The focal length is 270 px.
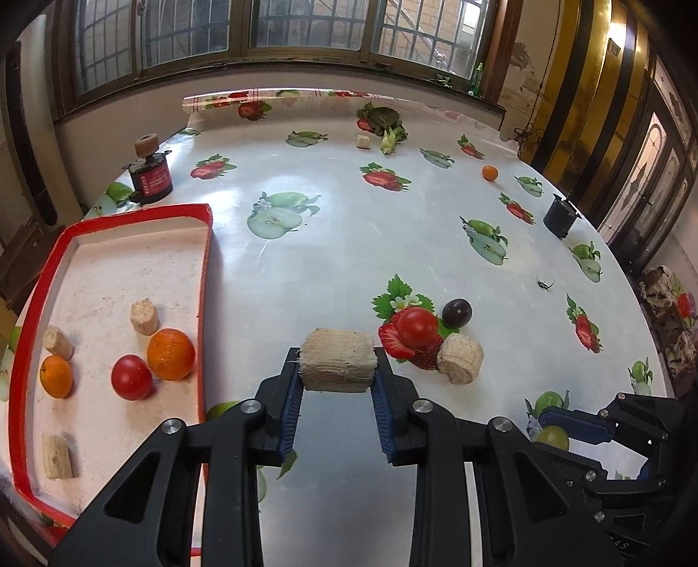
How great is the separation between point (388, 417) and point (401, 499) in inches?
4.49

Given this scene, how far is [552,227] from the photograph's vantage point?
37.7cm

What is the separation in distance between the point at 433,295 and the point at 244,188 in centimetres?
27.0

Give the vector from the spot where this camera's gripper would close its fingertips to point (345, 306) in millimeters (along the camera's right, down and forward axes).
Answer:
(8, -18, 97)

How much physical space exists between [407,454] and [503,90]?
64.06 inches

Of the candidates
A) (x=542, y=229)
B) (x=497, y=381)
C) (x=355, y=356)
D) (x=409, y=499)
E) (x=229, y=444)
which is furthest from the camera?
(x=542, y=229)

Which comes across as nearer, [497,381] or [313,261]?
[497,381]

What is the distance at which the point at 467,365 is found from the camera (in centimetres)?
16.9

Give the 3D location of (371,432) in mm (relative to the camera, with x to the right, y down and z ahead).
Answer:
(25, 99, 163)

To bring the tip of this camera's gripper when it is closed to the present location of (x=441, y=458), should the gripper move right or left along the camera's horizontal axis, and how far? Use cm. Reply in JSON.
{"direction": "right", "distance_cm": 2.8}

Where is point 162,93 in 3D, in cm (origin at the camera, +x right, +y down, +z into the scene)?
(-91.3, -101.5, 92.0)

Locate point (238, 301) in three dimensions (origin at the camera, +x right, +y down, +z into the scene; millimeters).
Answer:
(-82, 13, 217)

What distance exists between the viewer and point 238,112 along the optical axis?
0.484 m

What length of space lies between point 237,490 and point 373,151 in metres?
0.516

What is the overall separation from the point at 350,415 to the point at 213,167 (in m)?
0.398

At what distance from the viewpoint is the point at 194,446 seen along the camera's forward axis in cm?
6.3

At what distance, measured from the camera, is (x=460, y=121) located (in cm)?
54.0

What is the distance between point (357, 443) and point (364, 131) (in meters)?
0.578

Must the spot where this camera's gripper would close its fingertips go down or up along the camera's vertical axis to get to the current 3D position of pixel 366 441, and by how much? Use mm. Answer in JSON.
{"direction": "down", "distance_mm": 69}

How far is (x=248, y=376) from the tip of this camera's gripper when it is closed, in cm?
8.4

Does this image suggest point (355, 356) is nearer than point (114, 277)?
Yes

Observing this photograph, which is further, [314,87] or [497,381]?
[314,87]

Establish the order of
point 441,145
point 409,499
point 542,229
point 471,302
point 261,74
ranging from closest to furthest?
point 409,499
point 471,302
point 542,229
point 441,145
point 261,74

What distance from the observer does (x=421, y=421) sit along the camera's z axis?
0.073 meters

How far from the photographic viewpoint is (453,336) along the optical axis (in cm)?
18.9

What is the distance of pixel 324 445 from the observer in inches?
6.06

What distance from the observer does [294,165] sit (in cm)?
38.2
